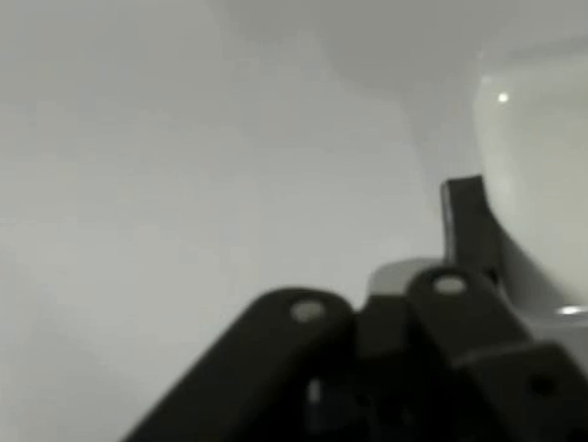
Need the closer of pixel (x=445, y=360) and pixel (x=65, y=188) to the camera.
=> That's pixel (x=445, y=360).
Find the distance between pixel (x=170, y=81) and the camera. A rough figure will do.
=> Looks like 7 inches.
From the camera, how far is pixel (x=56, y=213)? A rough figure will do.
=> 8 inches, roughly.
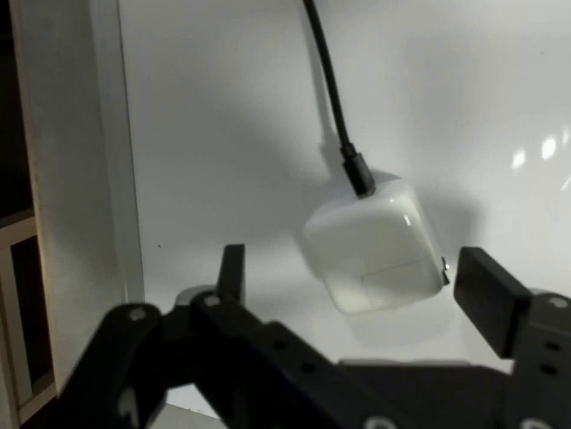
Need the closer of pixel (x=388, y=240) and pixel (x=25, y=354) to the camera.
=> That's pixel (x=388, y=240).
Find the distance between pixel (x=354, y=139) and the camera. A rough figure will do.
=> Looks like 7 inches.
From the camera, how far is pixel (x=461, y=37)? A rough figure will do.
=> 6 inches, roughly.
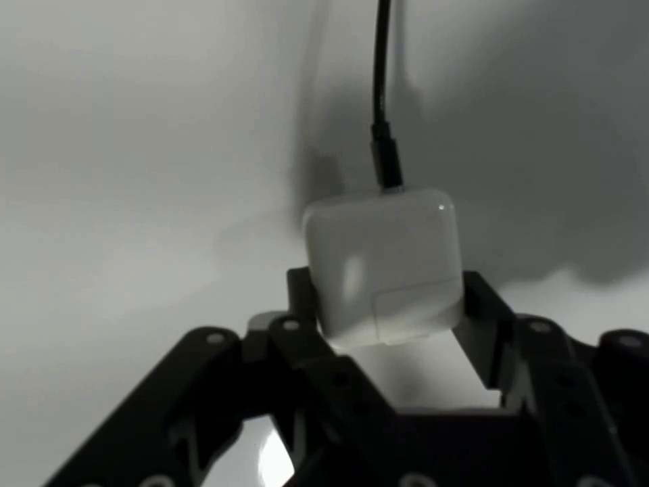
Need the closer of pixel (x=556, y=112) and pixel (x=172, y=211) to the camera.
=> That's pixel (x=556, y=112).
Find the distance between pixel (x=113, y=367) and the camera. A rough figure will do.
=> Looks like 8 inches.
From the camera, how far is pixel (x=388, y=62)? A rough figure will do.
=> 7 inches, roughly.
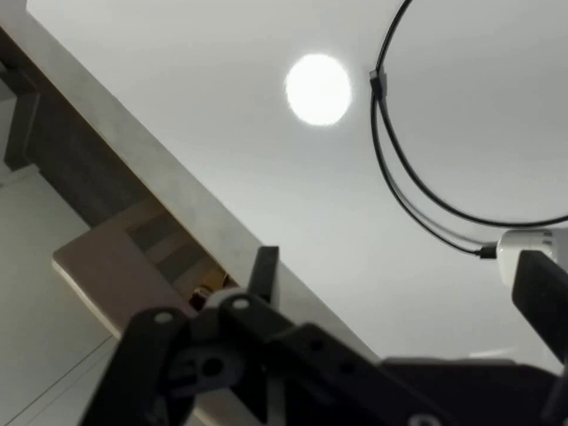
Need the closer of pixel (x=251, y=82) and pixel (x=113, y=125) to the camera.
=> That's pixel (x=251, y=82).
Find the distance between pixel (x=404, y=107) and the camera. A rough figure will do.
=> Looks like 15 inches.
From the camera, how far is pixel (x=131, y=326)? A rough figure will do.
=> 4 inches, roughly.
